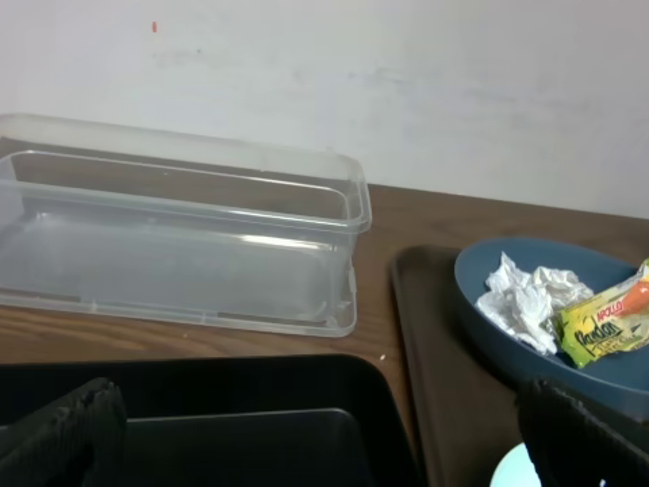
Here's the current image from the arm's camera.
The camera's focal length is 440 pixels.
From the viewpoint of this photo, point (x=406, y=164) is 61 centimetres away.
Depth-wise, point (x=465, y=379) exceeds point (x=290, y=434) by 6 centimetres.
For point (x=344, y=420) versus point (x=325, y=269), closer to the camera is point (x=344, y=420).
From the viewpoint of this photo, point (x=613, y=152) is 60 centimetres away.
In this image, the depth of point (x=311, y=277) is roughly 36 centimetres.
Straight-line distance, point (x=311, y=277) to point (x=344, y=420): 12 centimetres.
